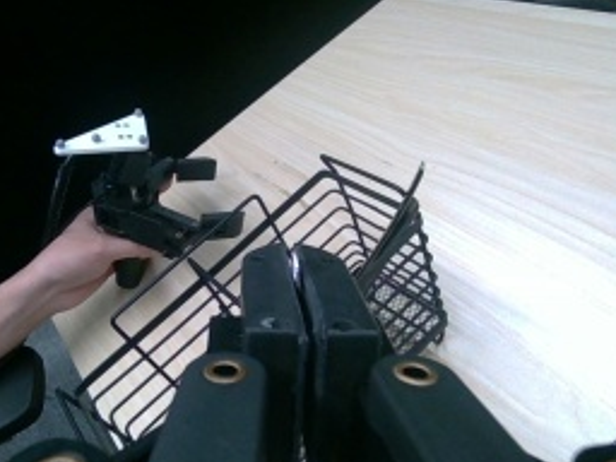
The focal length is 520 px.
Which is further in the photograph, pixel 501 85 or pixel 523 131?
pixel 501 85

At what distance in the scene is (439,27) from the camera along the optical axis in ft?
2.087

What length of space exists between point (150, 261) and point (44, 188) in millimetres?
667

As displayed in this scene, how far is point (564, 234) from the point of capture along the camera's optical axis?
405 mm

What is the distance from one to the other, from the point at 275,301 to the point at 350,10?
1441 mm

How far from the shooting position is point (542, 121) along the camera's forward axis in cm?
48.6

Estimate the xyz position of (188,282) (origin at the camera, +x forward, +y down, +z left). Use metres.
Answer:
(0.487, 0.049, 0.114)

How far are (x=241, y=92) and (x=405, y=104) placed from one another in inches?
31.04

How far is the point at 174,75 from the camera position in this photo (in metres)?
1.135

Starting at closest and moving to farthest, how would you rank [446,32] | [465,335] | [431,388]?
1. [431,388]
2. [465,335]
3. [446,32]

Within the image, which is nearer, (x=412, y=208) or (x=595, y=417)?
(x=412, y=208)

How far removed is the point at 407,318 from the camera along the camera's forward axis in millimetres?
381

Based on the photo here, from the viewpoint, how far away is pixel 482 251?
0.415m

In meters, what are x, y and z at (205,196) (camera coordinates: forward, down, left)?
(0.569, -0.038, 0.114)

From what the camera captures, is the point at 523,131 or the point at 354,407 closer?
the point at 354,407

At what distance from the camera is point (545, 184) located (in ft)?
1.441

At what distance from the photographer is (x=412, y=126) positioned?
536mm

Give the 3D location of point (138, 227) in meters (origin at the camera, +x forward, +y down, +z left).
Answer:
(0.423, -0.003, 0.142)

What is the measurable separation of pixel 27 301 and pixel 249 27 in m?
0.956

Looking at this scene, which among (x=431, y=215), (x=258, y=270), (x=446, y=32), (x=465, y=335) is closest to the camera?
(x=258, y=270)

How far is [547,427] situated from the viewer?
0.321 metres

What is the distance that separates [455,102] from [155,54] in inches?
29.89

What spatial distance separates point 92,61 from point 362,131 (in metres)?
0.697
